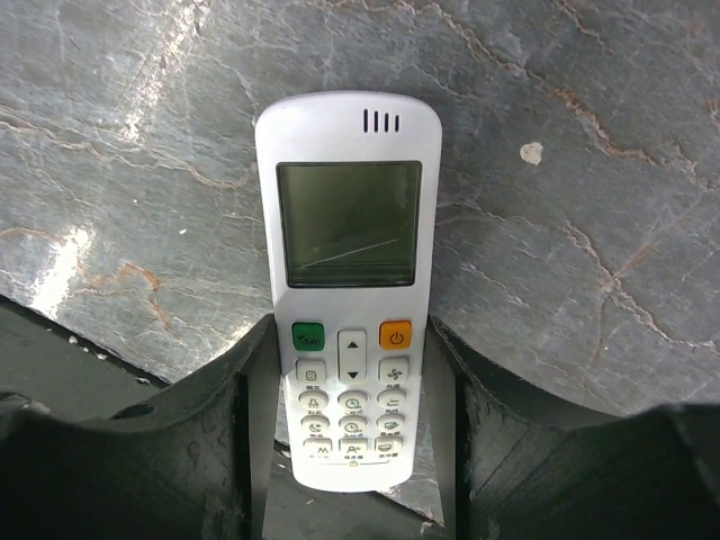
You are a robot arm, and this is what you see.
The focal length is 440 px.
From the image, the width of the white remote control is estimated at 45mm.
